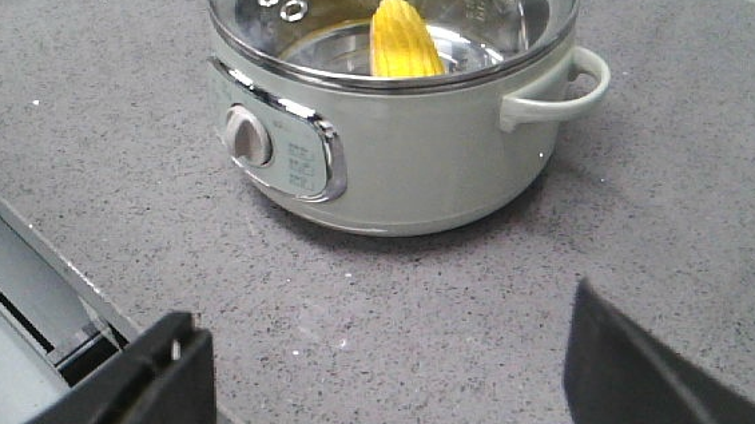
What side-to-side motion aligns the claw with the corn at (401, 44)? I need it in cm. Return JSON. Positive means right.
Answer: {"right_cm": 1.4}
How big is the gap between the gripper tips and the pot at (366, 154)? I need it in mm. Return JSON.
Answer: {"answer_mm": 256}
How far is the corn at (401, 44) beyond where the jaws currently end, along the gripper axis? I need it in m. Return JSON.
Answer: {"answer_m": 0.354}
